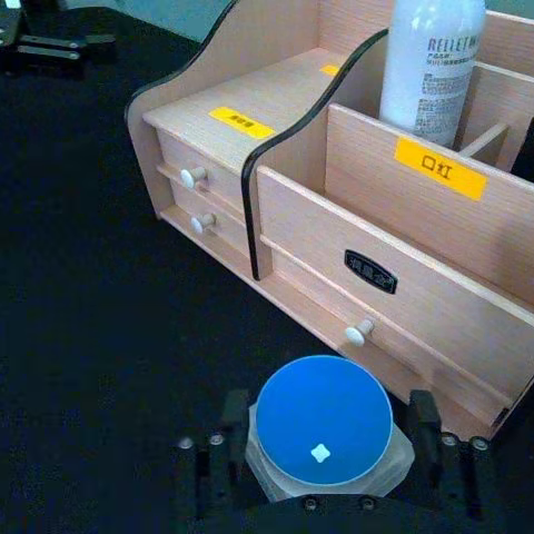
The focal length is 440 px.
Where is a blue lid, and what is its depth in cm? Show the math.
Position in the image: (325, 416)
Opposite edges: (256, 420), (392, 420)
Span in the image = 392 - 256 = 136 px
True span ≈ 5.2 cm
Depth = focal length × true span / span in the image = 440 × 5.2 / 136 = 16.8 cm
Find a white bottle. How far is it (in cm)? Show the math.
Position in the image: (434, 39)
Opposite edges: (387, 57), (471, 74)
Span in the image = √((471 - 387)² + (74 - 57)²) = 86 px
True span ≈ 4.2 cm
Depth = focal length × true span / span in the image = 440 × 4.2 / 86 = 21.5 cm
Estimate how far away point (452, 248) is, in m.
0.24
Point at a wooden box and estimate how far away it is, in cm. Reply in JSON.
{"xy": [329, 208], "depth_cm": 20.4}
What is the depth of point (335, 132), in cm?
25.3
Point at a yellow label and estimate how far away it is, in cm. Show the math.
Position in the image: (438, 167)
Opposite edges: (396, 146), (483, 190)
Span in the image = √((483 - 396)² + (190 - 146)²) = 97 px
True span ≈ 5.0 cm
Depth = focal length × true span / span in the image = 440 × 5.0 / 97 = 22.7 cm
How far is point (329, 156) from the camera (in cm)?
26.6
